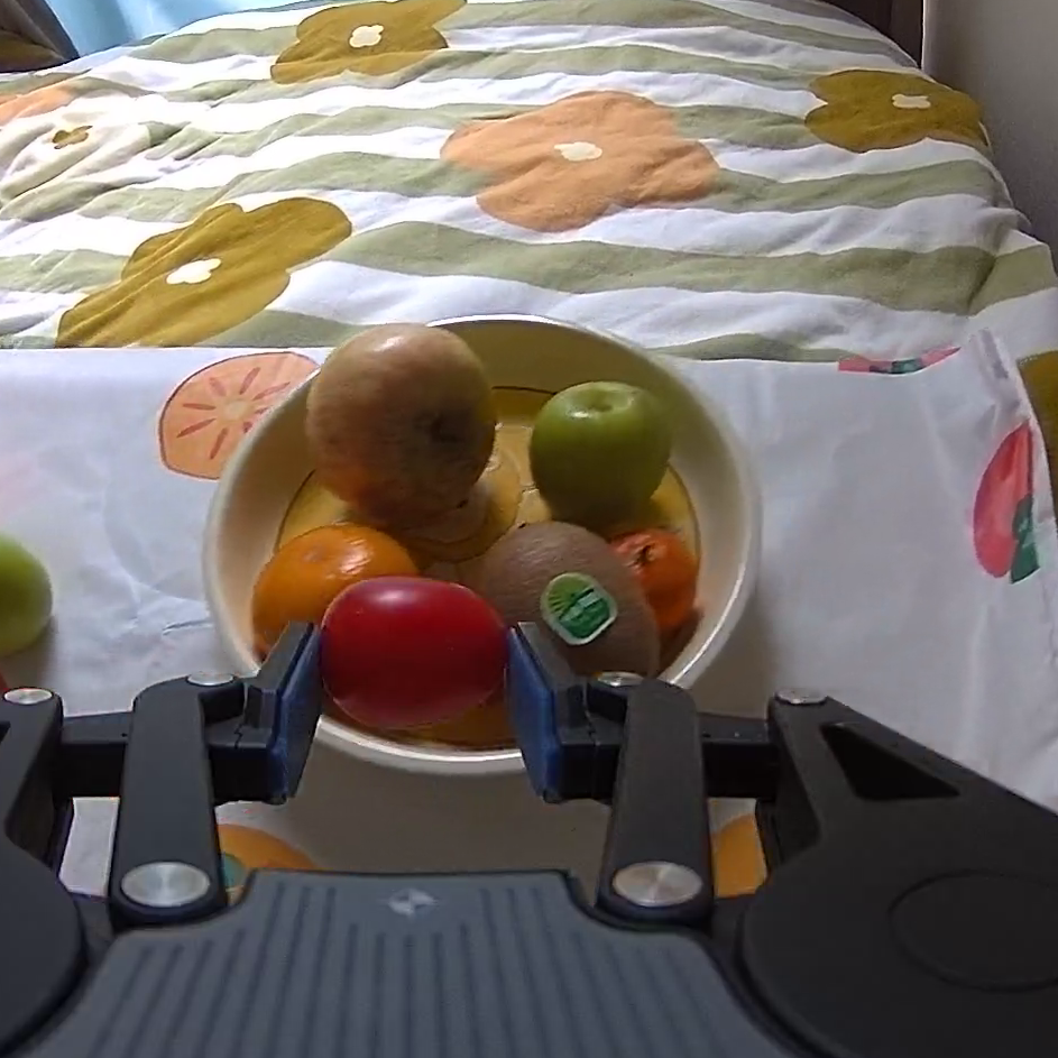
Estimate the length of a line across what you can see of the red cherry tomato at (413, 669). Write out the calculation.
Physical size ~ 2.7 cm
Opposite edges: (413, 577), (413, 729)
Size in the image = 729 - 577 = 152 px
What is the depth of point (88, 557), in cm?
35.3
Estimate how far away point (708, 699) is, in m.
0.263
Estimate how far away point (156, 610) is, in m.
0.327
